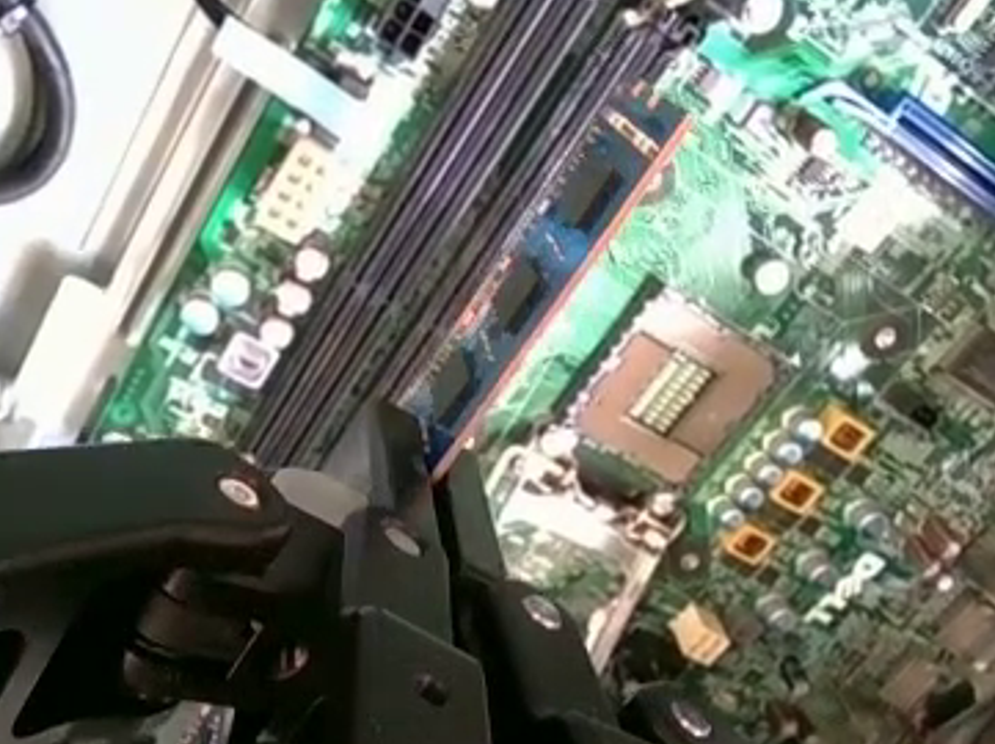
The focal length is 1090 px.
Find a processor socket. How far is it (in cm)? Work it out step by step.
Location: (679, 376)
Edges: (633, 461), (719, 327)
Size in pixels = sqrt((719 - 633)^2 + (461 - 327)^2) = 159 px
Actual size ≈ 3.9 cm
Depth = focal length * actual size / size in pixels = 1090 * 3.9 / 159 = 26.7 cm
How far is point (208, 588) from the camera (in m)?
0.107
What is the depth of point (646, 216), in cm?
24.7
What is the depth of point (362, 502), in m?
0.134
